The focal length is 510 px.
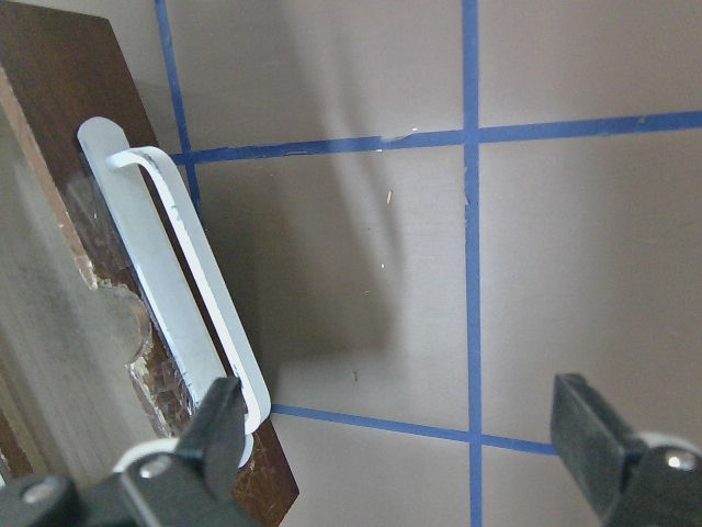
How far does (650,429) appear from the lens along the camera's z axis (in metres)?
0.355

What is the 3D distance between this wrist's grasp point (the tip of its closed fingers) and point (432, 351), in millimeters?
246

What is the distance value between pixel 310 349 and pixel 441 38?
26.3 centimetres

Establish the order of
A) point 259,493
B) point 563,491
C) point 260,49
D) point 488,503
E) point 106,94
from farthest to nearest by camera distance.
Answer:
point 488,503 → point 563,491 → point 260,49 → point 259,493 → point 106,94

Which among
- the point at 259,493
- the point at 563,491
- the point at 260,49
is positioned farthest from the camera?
the point at 563,491

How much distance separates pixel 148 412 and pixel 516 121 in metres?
0.270

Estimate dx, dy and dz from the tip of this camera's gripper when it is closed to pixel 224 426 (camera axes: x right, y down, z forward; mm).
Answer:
(-44, 1, -36)

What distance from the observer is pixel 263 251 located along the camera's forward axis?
0.427 metres

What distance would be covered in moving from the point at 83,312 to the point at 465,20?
0.295m

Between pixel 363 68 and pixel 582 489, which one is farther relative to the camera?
pixel 363 68

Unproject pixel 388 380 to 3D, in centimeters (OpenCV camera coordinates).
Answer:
(2.4, 9.8, 42.2)

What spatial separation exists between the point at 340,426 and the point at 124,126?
0.996 ft

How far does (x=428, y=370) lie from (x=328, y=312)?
93 millimetres

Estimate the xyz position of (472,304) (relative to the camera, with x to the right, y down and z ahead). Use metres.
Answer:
(0.082, 0.031, 0.373)

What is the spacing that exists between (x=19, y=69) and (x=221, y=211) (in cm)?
20.6

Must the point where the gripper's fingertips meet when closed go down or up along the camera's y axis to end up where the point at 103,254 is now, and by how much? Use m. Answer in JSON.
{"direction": "up", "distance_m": 0.042}

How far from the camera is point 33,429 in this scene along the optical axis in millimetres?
337

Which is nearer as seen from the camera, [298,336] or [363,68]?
[363,68]

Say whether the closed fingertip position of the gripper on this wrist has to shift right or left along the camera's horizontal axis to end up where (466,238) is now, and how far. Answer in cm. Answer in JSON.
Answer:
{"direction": "right", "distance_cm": 6.3}

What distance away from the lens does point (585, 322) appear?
1.140 feet

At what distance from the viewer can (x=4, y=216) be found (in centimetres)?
30.6

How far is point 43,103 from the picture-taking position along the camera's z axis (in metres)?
0.237

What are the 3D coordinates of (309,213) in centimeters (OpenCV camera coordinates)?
(-3.9, -3.7, 40.0)

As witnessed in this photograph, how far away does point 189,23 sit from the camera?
387mm

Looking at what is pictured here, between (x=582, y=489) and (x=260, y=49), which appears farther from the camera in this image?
(x=260, y=49)

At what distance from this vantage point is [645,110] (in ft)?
0.967

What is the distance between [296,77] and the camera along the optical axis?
368 millimetres
